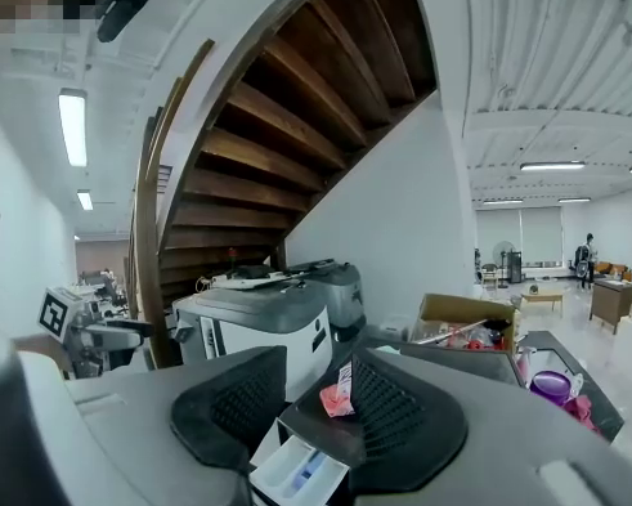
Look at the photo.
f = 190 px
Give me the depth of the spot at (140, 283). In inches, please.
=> It's roughly 43.5 in from the lens.
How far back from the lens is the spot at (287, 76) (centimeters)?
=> 74.4 cm.
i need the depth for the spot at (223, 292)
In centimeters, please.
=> The spot at (223, 292) sits about 78.7 cm away.
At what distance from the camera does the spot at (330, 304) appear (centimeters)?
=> Somewhere near 128.1 cm.
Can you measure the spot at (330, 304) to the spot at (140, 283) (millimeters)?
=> Just about 1360 mm.
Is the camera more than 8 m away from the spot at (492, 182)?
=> nope
